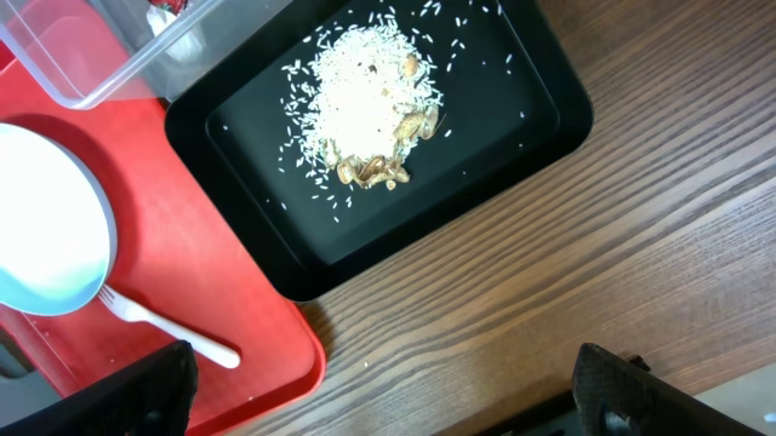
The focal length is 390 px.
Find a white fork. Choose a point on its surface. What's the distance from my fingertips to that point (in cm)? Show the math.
Where the fingertips would meet: at (383, 361), depth ~ 9.5 cm
White fork: at (127, 310), depth ~ 38.6 cm
Forward = object depth - fingertip depth = 38.6 - 9.5 = 29.1 cm
Right of the fingertips ~ -25.3 cm
Down from the fingertips ~ 5.8 cm
Distance = sqrt(forward**2 + right**2 + down**2) = sqrt(29.1**2 + (-25.3)**2 + 5.8**2) = 39.0 cm
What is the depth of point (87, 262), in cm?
37.9
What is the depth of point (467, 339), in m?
0.354
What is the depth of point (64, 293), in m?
0.394
